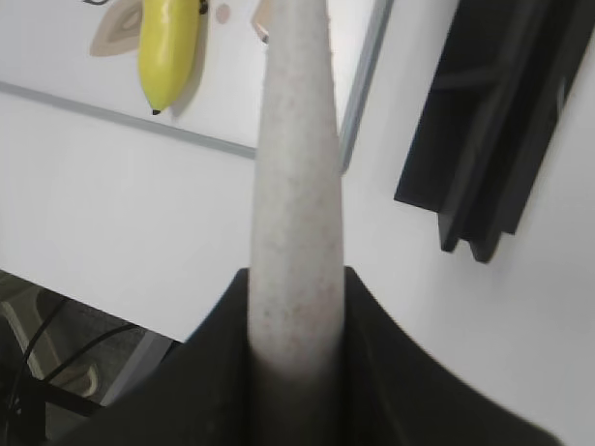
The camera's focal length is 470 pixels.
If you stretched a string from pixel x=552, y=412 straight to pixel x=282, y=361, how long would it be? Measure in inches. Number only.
12.0

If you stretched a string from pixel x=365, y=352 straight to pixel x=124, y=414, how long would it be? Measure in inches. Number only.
1.5

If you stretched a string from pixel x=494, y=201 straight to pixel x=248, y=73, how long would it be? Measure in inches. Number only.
7.8

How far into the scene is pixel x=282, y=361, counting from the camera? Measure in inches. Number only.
3.3

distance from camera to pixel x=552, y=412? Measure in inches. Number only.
12.5

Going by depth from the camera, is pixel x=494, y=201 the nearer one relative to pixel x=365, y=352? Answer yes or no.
No

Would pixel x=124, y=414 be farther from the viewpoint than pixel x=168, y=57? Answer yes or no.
No

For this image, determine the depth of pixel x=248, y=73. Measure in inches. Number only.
12.9

